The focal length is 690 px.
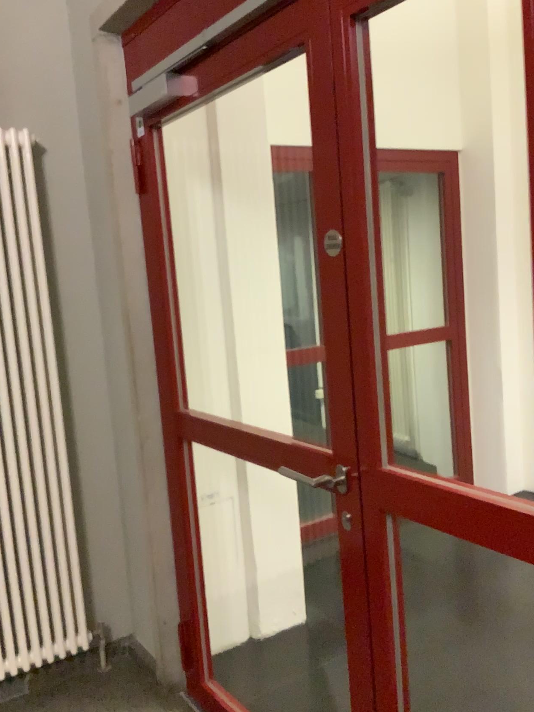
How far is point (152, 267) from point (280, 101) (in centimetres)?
172

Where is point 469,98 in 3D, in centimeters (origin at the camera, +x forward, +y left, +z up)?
(412, -122, 155)

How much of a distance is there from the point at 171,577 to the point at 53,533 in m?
0.49

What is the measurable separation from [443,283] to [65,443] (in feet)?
8.72

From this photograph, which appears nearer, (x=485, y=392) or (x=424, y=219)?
(x=485, y=392)

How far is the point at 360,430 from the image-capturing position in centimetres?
154

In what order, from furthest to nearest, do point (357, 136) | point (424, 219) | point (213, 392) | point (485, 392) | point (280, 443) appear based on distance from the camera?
point (424, 219), point (485, 392), point (213, 392), point (280, 443), point (357, 136)

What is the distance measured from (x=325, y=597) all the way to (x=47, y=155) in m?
2.28

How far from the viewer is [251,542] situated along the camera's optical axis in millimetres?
2873

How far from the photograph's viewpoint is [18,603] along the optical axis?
2.55 meters

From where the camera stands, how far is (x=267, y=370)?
286cm

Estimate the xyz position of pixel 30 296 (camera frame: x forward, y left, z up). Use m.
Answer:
(2.48, 0.86, 0.22)

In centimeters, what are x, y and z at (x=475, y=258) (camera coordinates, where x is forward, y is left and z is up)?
(436, -132, 62)

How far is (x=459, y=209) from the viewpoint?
14.1 feet

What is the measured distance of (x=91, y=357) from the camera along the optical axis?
2.70m

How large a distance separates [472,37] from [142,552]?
3.42 meters

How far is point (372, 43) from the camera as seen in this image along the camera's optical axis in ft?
13.4

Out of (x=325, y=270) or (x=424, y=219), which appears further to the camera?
(x=424, y=219)

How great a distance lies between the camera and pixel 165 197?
94.3 inches

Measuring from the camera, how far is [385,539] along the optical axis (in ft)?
5.09

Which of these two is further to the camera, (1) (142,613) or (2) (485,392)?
(2) (485,392)

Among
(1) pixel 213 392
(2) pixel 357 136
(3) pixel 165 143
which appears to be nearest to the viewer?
(2) pixel 357 136

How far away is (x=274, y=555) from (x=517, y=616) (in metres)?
1.06
